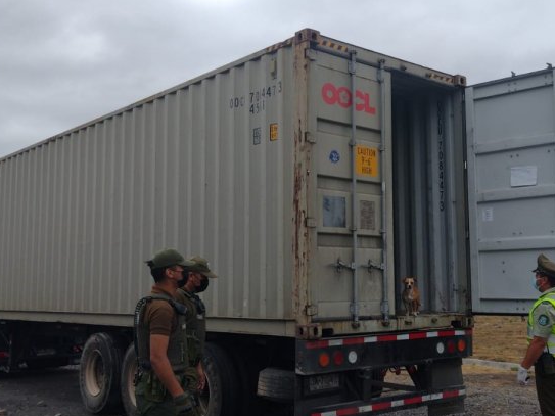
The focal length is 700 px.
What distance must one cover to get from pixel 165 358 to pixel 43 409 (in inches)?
230

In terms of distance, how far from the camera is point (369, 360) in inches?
238

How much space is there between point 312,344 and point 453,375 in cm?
185

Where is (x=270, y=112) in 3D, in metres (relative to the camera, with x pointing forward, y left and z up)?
(6.35, 0.06, 0.86)

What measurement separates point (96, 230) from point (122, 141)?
3.91 feet

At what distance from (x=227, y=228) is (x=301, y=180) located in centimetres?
123

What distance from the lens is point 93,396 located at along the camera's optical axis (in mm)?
8692

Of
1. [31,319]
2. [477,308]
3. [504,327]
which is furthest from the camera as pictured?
[504,327]

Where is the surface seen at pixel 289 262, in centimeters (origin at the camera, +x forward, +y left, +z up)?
(596, -11, -46)

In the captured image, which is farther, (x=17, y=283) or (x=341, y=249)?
(x=17, y=283)

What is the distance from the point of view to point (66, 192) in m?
9.78

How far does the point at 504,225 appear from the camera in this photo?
273 inches

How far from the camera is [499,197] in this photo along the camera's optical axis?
6.94 metres

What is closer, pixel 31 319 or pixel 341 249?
pixel 341 249

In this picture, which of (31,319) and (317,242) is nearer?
(317,242)

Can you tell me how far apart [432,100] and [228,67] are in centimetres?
221

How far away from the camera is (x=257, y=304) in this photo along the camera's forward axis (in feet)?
20.6

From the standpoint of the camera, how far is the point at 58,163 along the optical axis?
10113mm

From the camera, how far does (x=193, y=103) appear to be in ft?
24.5

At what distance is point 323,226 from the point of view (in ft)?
19.7

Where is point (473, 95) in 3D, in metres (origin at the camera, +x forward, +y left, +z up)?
(7.18, -2.05, 1.18)

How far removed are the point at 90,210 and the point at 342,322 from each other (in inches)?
177

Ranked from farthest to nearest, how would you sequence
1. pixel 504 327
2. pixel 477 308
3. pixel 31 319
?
pixel 504 327, pixel 31 319, pixel 477 308
